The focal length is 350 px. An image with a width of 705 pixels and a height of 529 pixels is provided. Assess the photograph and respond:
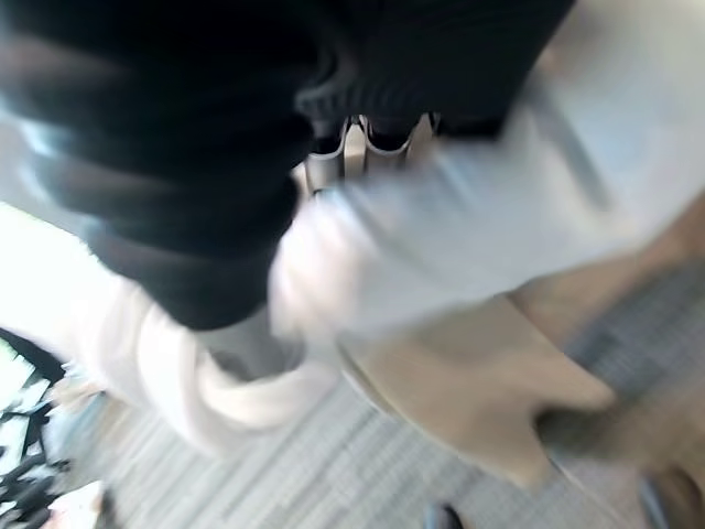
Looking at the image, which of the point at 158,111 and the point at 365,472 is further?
the point at 365,472

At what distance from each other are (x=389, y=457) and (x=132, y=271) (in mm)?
753

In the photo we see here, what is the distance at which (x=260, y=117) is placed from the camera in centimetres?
6.2

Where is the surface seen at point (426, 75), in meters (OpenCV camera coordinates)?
(0.019, -0.043, 0.073)

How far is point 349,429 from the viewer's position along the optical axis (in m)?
0.79

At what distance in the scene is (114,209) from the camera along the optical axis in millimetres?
66

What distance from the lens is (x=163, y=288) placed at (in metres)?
0.09

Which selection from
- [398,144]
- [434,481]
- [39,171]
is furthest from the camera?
[434,481]

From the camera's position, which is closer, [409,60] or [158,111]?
[158,111]

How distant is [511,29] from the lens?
0.199 ft

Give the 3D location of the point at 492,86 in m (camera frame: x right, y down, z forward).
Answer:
(0.033, -0.041, 0.074)

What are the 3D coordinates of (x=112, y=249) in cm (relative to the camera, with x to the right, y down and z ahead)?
(-5.0, -0.7, 7.8)

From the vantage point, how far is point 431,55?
0.08 meters

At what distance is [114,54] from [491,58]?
0.210ft

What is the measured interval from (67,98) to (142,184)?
16 millimetres

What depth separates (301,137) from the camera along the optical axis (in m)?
0.08

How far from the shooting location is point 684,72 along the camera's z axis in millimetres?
99

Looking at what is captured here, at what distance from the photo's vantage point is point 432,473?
67.1cm

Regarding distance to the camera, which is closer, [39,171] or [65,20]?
[65,20]

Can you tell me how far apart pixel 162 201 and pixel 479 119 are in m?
0.07

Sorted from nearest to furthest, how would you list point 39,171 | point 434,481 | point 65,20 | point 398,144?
point 65,20 < point 39,171 < point 398,144 < point 434,481

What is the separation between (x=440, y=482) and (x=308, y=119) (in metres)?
0.74

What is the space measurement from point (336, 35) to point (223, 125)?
29 millimetres
